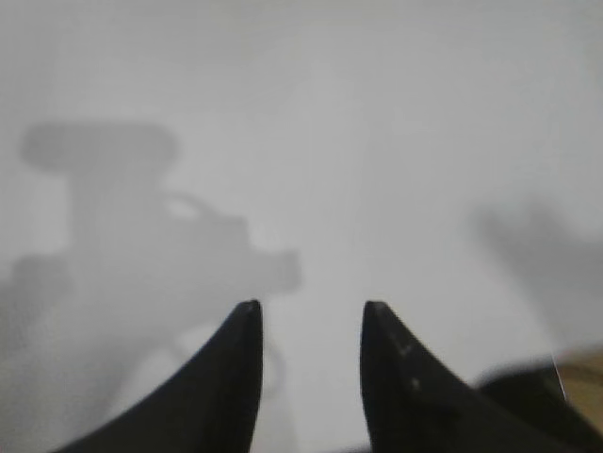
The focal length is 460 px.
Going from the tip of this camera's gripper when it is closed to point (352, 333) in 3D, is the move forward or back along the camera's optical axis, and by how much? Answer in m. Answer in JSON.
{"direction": "forward", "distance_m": 0.141}

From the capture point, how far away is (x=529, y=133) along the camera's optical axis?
292 millimetres

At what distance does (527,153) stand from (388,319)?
227mm

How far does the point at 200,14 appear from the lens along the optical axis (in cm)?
29.6

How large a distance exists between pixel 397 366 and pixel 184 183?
20.8cm

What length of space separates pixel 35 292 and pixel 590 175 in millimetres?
330

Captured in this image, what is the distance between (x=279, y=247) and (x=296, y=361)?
0.063m

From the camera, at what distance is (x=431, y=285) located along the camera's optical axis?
0.882 feet

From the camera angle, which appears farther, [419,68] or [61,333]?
[419,68]

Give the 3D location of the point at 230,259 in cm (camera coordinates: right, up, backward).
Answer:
(-4.1, -2.7, -26.4)

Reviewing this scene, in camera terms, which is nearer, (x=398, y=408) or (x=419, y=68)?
(x=398, y=408)

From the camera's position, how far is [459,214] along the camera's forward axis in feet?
0.912

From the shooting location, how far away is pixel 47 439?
241 millimetres

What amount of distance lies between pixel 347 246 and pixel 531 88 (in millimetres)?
159

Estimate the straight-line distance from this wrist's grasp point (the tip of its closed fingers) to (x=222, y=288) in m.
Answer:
0.148

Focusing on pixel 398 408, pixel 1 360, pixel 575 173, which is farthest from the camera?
pixel 575 173

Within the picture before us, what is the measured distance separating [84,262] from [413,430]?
0.229 m

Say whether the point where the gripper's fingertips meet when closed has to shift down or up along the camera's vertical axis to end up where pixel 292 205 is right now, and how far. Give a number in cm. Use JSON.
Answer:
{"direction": "up", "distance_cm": 3.9}

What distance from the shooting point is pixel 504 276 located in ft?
0.893

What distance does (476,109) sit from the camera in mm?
293

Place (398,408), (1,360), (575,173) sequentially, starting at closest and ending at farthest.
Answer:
(398,408)
(1,360)
(575,173)

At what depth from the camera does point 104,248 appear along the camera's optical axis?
0.259 metres

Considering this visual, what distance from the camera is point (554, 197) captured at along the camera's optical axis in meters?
0.285

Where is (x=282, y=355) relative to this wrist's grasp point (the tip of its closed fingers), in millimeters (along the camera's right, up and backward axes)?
(-13, -44, -136)

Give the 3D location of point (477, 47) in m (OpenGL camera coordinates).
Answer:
(0.114, 0.106, -0.303)

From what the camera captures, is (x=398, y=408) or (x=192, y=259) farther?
(x=192, y=259)

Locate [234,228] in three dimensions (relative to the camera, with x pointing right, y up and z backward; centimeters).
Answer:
(-3.9, -1.0, -26.7)
